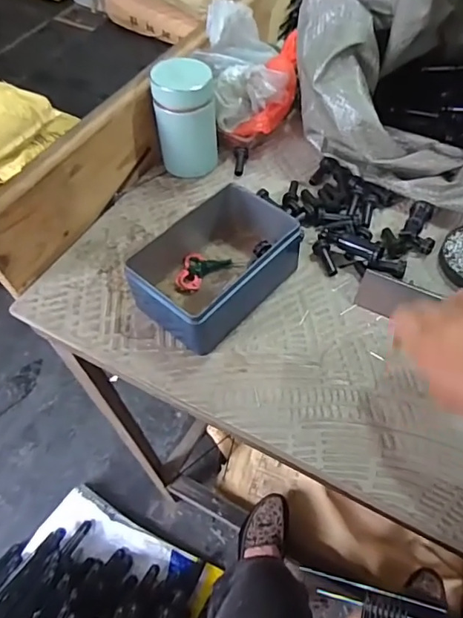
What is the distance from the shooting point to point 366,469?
388 millimetres

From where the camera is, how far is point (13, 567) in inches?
44.66

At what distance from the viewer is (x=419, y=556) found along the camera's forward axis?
3.291 feet

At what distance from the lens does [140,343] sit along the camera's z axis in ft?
1.537

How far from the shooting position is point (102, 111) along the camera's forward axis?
51.0 cm

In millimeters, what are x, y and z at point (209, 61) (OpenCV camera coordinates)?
(-22, -293, 581)

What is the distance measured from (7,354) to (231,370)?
1.206 meters

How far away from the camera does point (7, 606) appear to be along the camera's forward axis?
3.456 ft

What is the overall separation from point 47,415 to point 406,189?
115.4cm

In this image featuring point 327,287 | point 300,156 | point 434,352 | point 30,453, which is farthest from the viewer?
point 30,453

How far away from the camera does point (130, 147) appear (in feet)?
1.852

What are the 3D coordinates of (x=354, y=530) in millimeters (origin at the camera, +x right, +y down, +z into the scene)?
(257, 450, 1011)

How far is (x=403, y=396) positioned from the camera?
0.419 metres

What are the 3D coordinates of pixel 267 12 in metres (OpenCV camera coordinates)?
(0.056, -0.431, 0.705)

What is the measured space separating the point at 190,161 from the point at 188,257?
143mm

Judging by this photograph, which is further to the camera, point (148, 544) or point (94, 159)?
point (148, 544)

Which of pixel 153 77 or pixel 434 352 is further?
pixel 153 77

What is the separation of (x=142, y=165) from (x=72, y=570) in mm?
836

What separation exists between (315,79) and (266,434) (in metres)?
0.369

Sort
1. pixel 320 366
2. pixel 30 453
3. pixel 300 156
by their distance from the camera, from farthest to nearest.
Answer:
pixel 30 453, pixel 300 156, pixel 320 366

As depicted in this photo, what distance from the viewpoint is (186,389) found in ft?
1.450

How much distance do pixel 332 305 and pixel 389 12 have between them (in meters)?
0.323

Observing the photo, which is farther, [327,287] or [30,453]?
[30,453]
